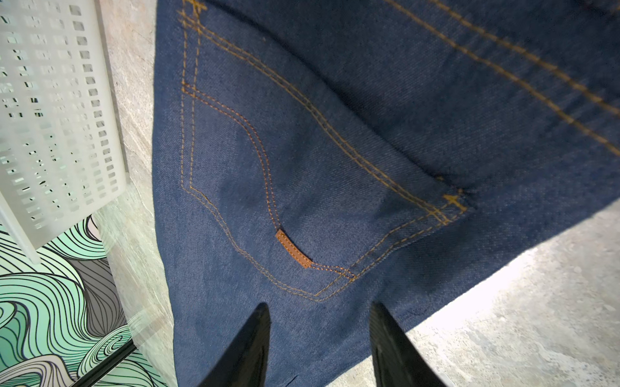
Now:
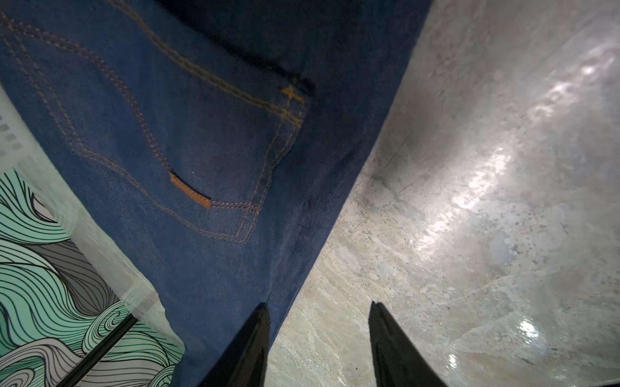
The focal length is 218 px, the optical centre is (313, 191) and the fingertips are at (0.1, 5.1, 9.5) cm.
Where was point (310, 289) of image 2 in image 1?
[355, 376]
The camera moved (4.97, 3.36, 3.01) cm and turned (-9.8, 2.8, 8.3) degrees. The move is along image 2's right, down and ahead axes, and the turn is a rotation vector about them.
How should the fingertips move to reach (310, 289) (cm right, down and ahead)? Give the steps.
Same point in image 1: (355, 376)
Lens distortion: small
Without the rotation = (355, 376) rotated by (9.8, -2.8, -8.3) degrees = (360, 312)
Shift in x = 360 − 310 = 50 px
Pixels from centre = 360 − 313 = 47 px
Depth = (focal length × move right − pixels from centre × move ahead) ÷ shift = (218 × 4.97 − 47 × 3.01) ÷ 50 = (1083.46 − 141.47) ÷ 50 = 941.99 ÷ 50 = 18.8 cm
Right of the camera ≈ -0.3 cm
Down from the camera ≈ 7.9 cm
Offset = (right, down, depth) − fingertips = (-0.3, 7.9, 18.8) − (0.1, 5.1, 9.5) = (-0.4, 2.8, 9.3) cm
If I closed now, would that point be between the fingertips? no
